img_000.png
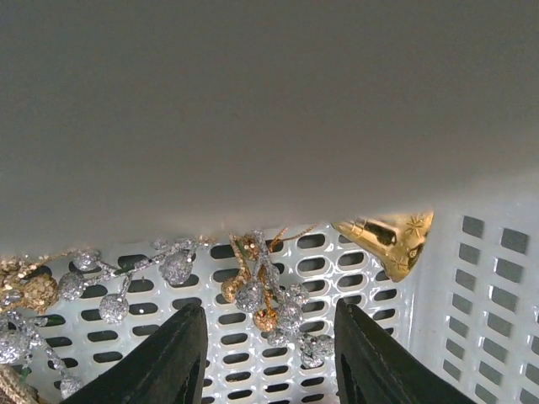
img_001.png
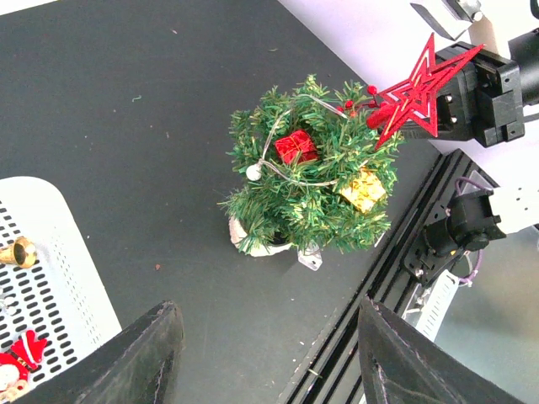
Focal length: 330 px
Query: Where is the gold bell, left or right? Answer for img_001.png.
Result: left
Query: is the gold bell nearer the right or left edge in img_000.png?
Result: right
